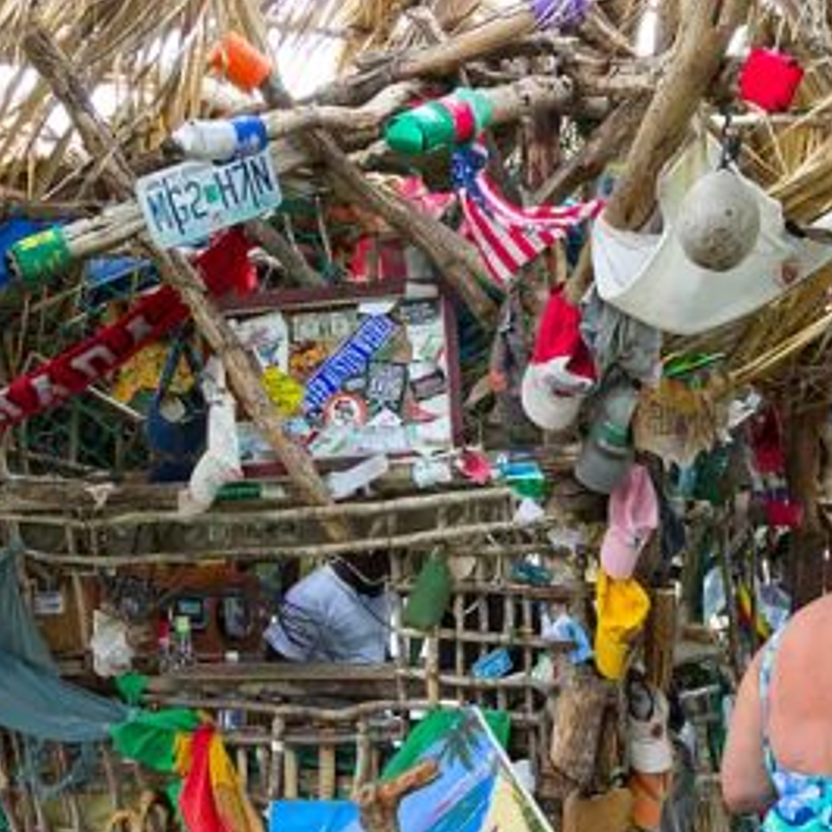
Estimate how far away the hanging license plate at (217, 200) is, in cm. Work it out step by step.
Opposite edges: (144, 222), (276, 171)
True span ≈ 35.8 cm
Span in the image = √((276 − 144)² + (222 − 171)²) = 142 px
Focal length ≈ 1480 px
Distance = focal length × true span / span in the image = 1480 × 35.8 / 142 = 373.1 cm
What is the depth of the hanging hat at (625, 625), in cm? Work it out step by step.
Opposite edges: (624, 578), (616, 680)
True span ≈ 28.4 cm
Span in the image = √((624 − 616)² + (680 − 578)²) = 102 px
Distance = focal length × true span / span in the image = 1480 × 28.4 / 102 = 412.1 cm
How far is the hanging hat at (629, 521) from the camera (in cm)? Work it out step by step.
Opposite edges: (642, 463), (619, 580)
True span ≈ 32.2 cm
Span in the image = √((642 − 619)² + (580 − 463)²) = 119 px
Distance = focal length × true span / span in the image = 1480 × 32.2 / 119 = 400.5 cm
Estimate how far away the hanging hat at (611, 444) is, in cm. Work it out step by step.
Opposite edges: (626, 378), (598, 495)
True span ≈ 31.2 cm
Span in the image = √((626 − 598)² + (495 − 378)²) = 120 px
Distance = focal length × true span / span in the image = 1480 × 31.2 / 120 = 384.8 cm
